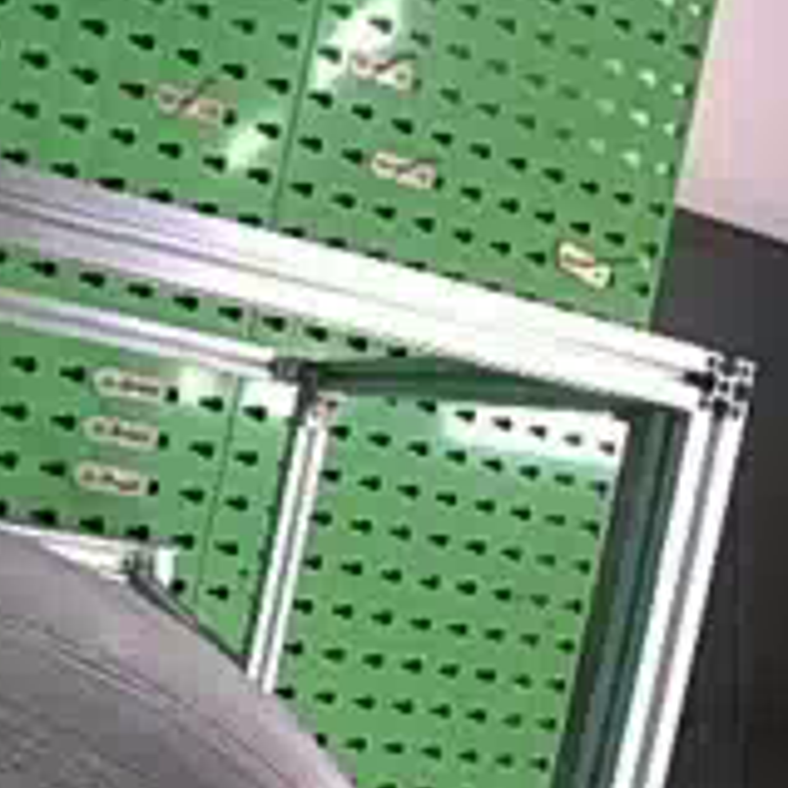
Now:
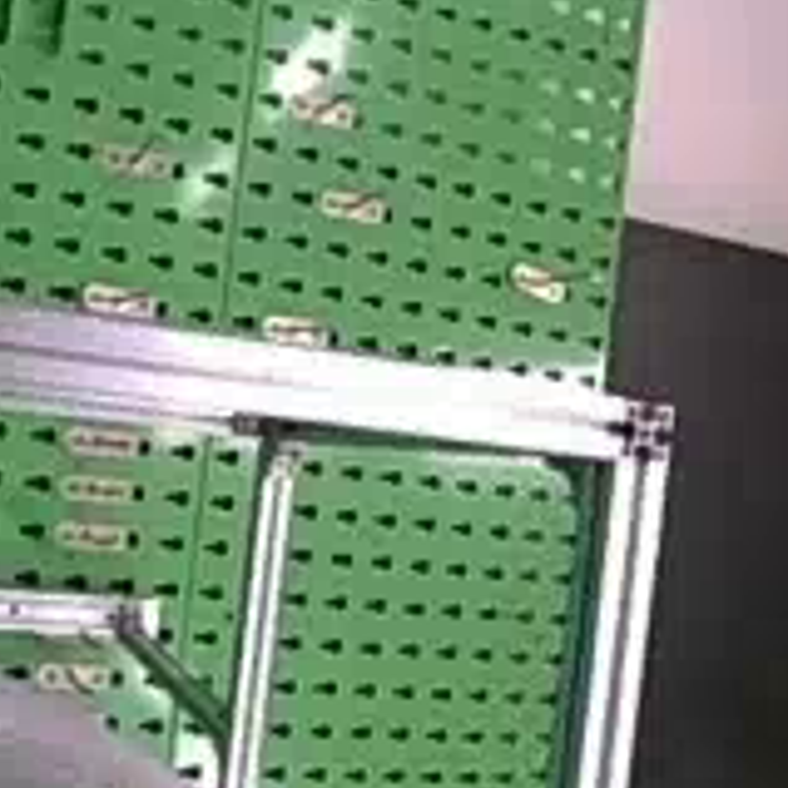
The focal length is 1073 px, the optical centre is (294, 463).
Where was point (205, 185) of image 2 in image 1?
[256, 135]
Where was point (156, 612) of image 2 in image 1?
[170, 562]
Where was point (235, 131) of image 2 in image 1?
[291, 82]
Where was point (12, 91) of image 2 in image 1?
[69, 21]
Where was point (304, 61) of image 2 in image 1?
[367, 18]
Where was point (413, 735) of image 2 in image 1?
[418, 709]
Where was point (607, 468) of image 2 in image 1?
[680, 420]
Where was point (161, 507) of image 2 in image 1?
[184, 457]
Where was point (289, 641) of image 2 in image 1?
[303, 603]
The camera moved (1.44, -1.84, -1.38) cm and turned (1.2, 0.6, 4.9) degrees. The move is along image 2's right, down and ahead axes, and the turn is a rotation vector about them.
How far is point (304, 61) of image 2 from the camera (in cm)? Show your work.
Match in image 1: (367, 18)
Lens distortion: small
With the camera's turn undone = (367, 18) rotated by (-1.2, -0.6, -4.9) degrees = (318, 40)
Shift in y = 40 - 61 = -21 px
Pixels from centre = 40 - 463 = -423 px
Depth = (focal length · move down - pixels from centre · move ahead) / shift = (1073 · (-1.84) - (-423) · (-1.38)) / (-21) = (-1974.32 - 583.74) / (-21) = -2558.06 / (-21) = 121.8 cm
